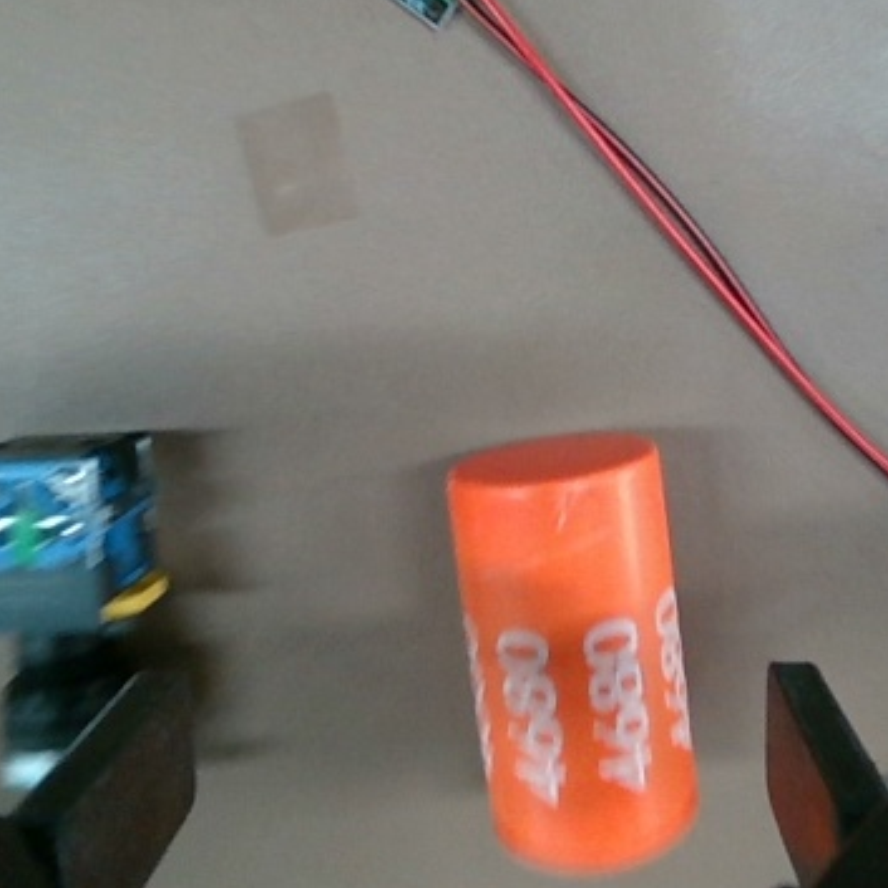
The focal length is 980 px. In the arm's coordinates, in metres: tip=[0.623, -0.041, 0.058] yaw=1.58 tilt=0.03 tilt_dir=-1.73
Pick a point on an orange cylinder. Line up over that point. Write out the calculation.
Orange cylinder: at (574, 685)
Spot straight below the gripper: (497, 625)
Error right in the image: about 0.015 m
Error up in the image: about -0.011 m
Image right, in the arm's axes = (cos(yaw), sin(yaw)) = (cos(1.58), sin(1.58)) = (-0.009, 1.000)
Image up, in the arm's axes = (-sin(yaw), cos(yaw)) = (-1.000, -0.009)
Move = error right * image right + error up * image up = 0.015 * (-0.009, 1.000) + (-0.011) * (-1.000, -0.009) = (0.011, 0.015) m
Target = tip + move = (0.623, -0.041) + (0.011, 0.015) = (0.634, -0.026) m
Length of the move = sqrt(0.011^2 + 0.015^2) = 0.019 m
Lined up before the move (within 0.02 m)? 0.019 < 0.02, so yes
